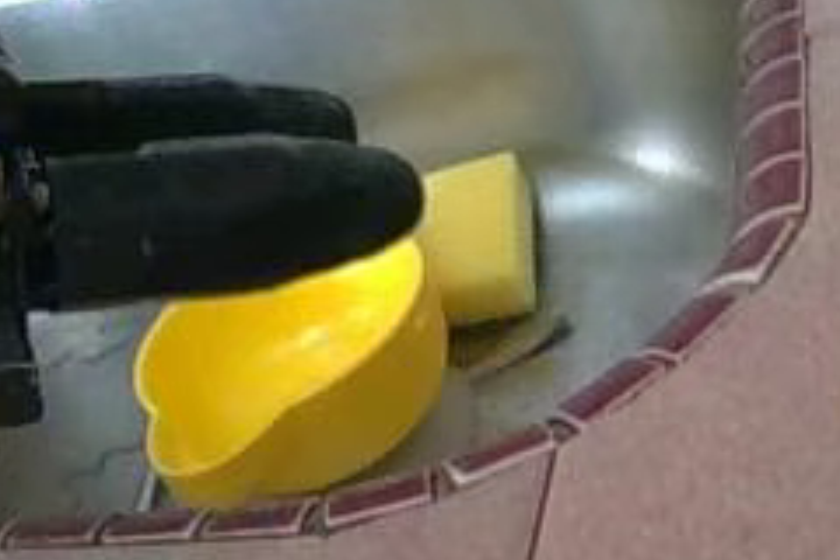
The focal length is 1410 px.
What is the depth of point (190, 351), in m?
0.50
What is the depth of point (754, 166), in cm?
27.2
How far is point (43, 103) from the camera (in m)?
0.25
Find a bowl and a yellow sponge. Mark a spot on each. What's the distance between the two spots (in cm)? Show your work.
Bowl: at (295, 421), depth: about 43.8 cm
Yellow sponge: at (474, 229), depth: about 53.3 cm
Offset in the image plane: about 9.4 cm
Depth offset = 53.3 - 43.8 = 9.5 cm
Distance = sqrt(offset in the image plane^2 + depth offset^2) = sqrt(9.4^2 + 9.5^2) = 13.4 cm
